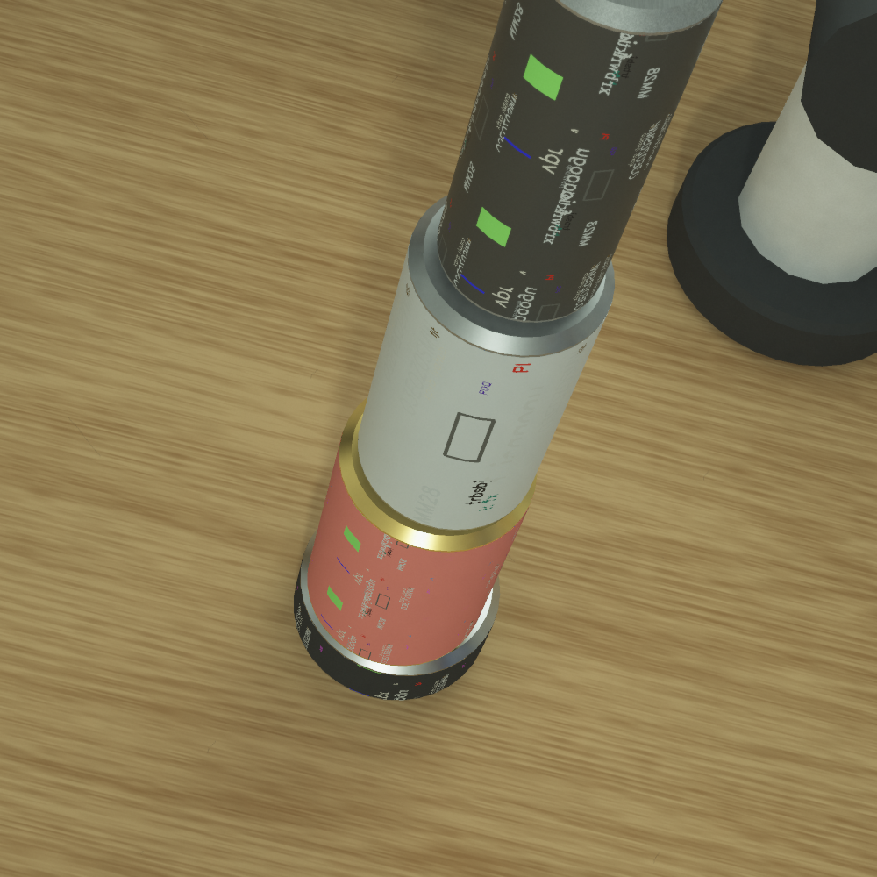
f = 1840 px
The image puts the can at (466, 395) at a depth of 0.581 meters.
Depth-wise, point (788, 345) exceeds point (202, 756) by 0.140 meters.
Between point (704, 64) and point (378, 630), the one closer to the camera is point (378, 630).
